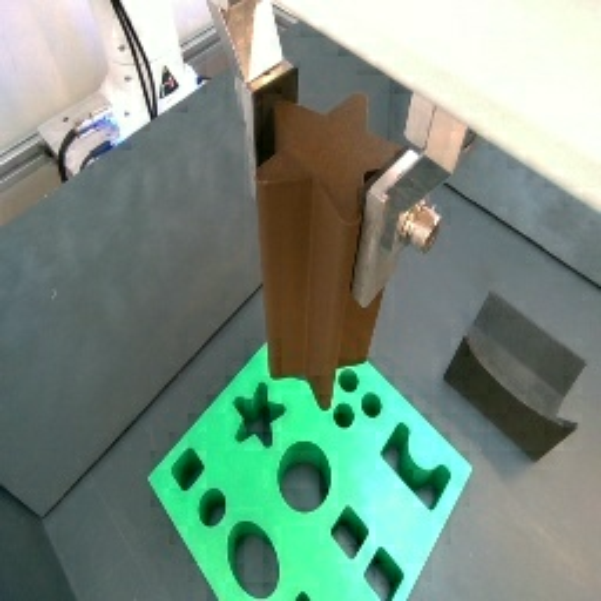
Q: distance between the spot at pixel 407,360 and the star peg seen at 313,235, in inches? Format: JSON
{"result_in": 14.5}
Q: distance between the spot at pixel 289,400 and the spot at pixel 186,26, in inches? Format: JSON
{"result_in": 31.3}
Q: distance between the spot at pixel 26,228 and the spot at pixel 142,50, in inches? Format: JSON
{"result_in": 10.0}
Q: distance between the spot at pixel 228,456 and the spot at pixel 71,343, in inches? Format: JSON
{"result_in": 7.7}
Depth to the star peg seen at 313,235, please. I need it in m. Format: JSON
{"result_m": 0.142}
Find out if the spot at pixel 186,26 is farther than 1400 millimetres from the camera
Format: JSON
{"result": false}
